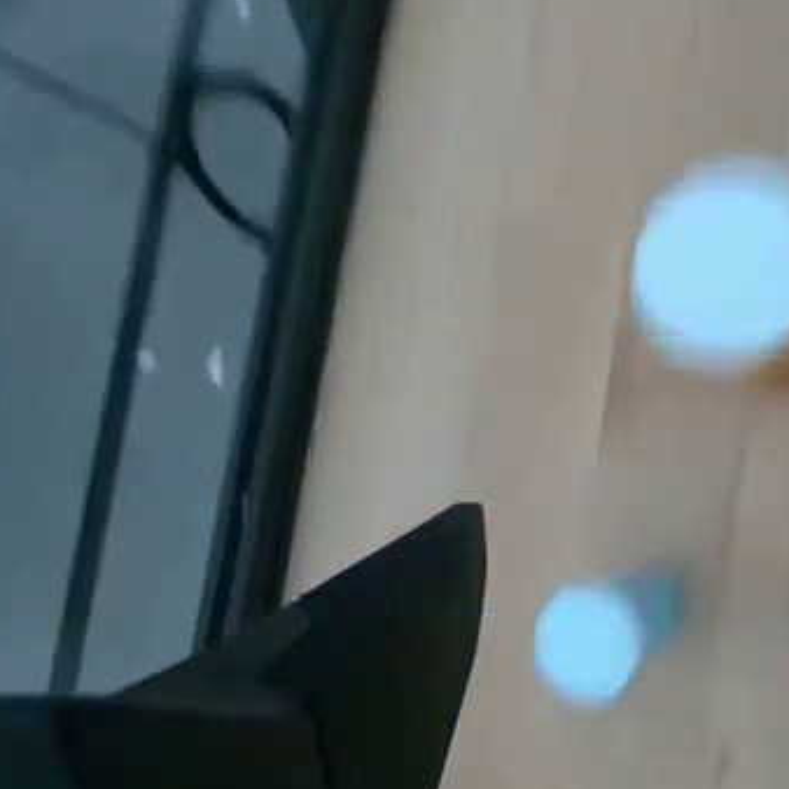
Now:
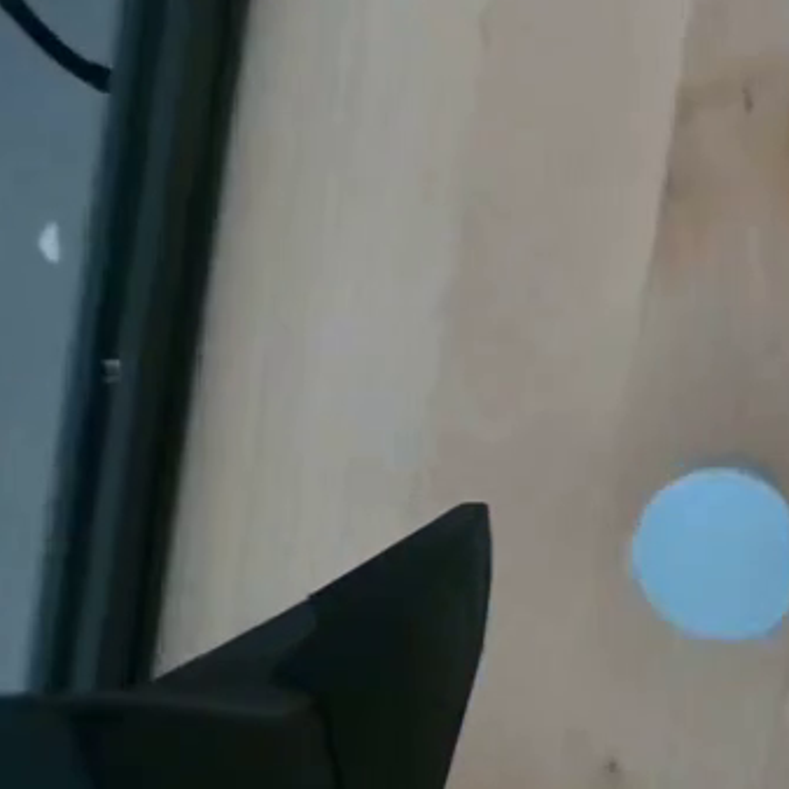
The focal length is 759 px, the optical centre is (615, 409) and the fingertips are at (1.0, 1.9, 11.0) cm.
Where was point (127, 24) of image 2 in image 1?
[284, 197]
